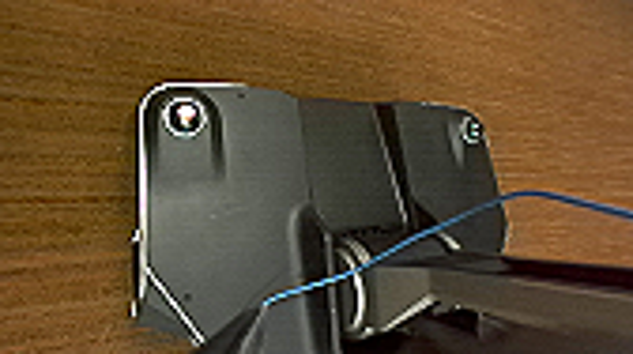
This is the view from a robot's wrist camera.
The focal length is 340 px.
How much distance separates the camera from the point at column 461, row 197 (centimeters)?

around 64.2 centimeters

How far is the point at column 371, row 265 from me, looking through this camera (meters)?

around 0.398 meters

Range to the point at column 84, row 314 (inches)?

around 23.2 inches

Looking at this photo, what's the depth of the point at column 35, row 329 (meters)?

around 0.572 meters

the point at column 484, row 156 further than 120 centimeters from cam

no

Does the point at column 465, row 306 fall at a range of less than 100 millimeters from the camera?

no

